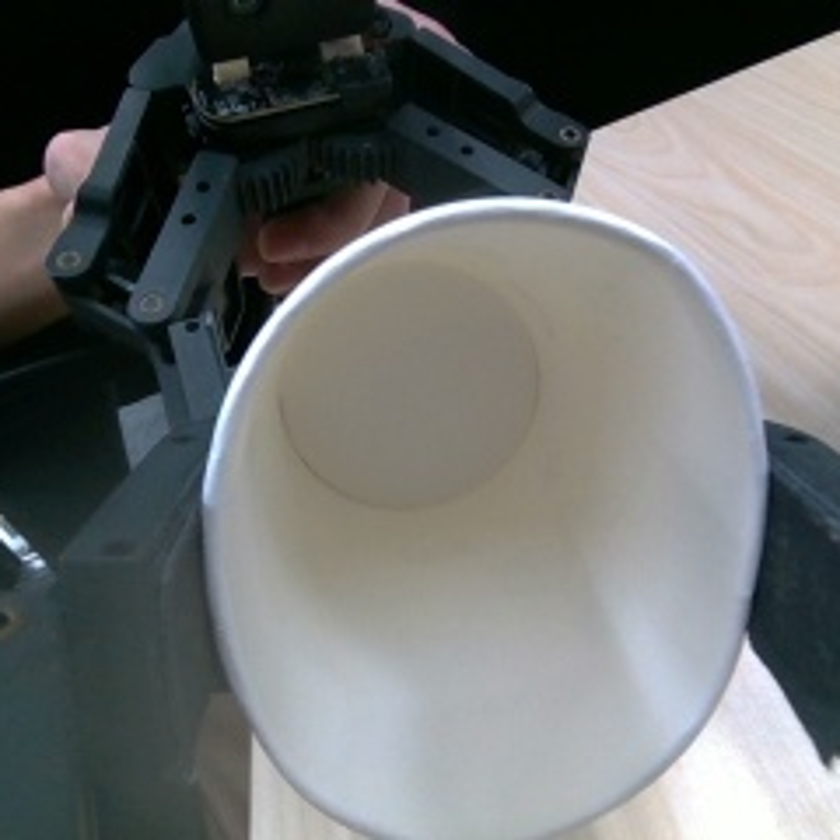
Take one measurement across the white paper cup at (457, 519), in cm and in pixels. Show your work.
Physical size ~ 6.1 cm
Edge pixels: (208, 519), (761, 519)
Apparent size = 761 - 208 = 553 px
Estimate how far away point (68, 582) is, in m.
0.067
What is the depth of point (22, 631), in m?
0.064
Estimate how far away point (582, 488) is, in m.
0.131
